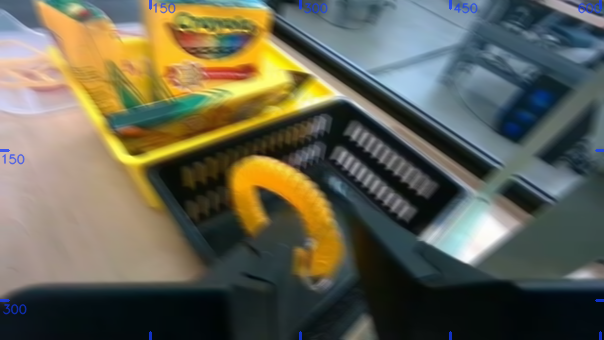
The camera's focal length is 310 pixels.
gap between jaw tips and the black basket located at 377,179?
12.7 centimetres
